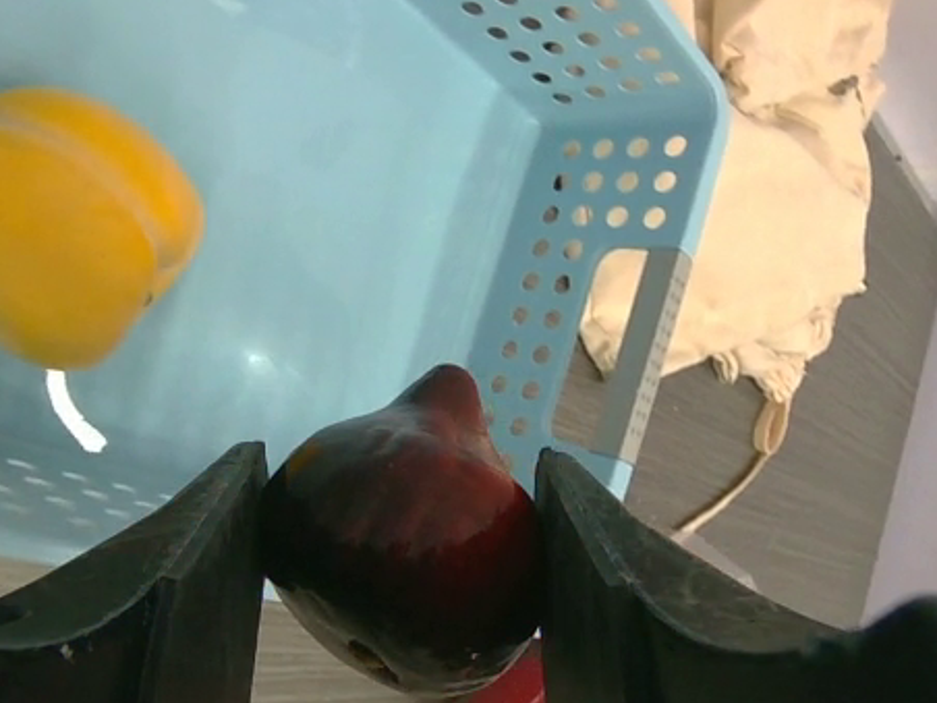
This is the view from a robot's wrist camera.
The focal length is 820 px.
1. Cutting a strip off one side of this photo to lose the red fruit at pixel (399, 536) but keep the orange fruit at pixel (54, 220), which side should I cut, right or left?
right
2. In the picture, if the orange fruit at pixel (54, 220) slid a little to the left, would the sideways gap between the orange fruit at pixel (54, 220) and the red fruit at pixel (399, 536) widen?
yes
3. If you cropped rows off the top of the photo one at a time, which of the orange fruit at pixel (54, 220) or the red fruit at pixel (399, 536) would disappear first?
the orange fruit
